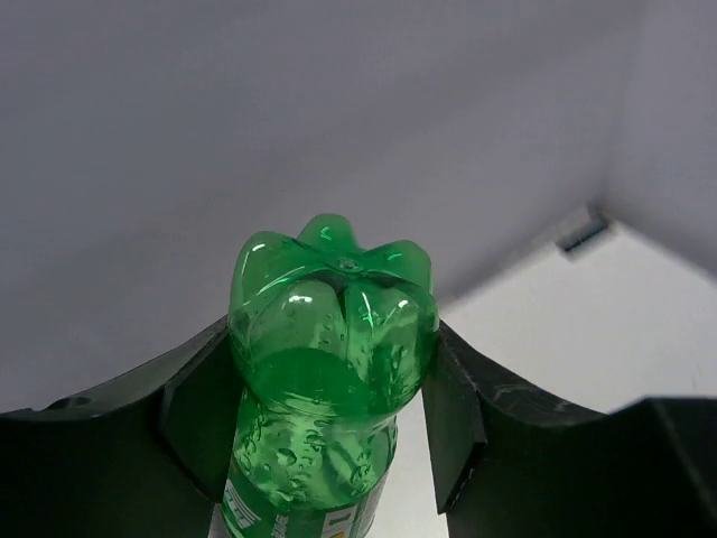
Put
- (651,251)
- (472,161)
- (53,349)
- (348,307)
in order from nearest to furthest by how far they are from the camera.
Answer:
(348,307)
(53,349)
(472,161)
(651,251)

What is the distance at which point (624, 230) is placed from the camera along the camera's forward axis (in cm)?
72.9

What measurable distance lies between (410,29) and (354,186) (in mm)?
180

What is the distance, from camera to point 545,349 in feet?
2.065

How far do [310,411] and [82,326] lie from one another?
0.465m

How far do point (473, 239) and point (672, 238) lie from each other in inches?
12.56

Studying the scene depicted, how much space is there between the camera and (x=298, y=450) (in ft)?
0.409

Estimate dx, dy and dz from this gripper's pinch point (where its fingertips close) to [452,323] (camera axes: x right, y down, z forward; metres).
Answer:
(0.167, 0.063, 0.549)

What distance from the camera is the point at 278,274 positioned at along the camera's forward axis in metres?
0.114

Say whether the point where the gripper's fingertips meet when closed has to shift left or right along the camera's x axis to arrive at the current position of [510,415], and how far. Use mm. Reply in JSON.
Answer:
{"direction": "right", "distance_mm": 30}

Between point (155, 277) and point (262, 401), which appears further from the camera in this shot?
point (155, 277)

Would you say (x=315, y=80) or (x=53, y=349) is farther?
(x=53, y=349)

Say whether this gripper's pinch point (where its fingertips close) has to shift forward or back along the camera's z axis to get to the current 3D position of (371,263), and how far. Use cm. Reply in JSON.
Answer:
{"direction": "back", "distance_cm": 2.2}

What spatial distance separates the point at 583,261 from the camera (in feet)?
2.329

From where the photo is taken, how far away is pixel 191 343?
11.0 cm

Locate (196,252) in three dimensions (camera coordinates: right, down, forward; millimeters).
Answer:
(-172, -23, 492)

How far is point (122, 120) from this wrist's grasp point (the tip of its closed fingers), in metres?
0.340

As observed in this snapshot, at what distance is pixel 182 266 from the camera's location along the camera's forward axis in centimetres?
49.4

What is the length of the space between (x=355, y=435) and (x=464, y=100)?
19.96 inches

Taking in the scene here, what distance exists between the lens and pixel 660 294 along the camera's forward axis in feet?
2.096

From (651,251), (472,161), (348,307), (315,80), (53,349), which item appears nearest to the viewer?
(348,307)

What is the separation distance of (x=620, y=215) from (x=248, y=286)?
0.822 metres

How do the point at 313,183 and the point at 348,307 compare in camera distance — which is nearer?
the point at 348,307

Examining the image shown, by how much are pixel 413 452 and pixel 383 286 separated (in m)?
0.525

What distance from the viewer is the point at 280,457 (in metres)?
0.125

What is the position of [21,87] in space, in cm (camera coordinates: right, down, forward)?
(-25.6, -14.5, 34.0)

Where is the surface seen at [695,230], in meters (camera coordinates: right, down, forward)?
(0.531, -0.066, 0.669)
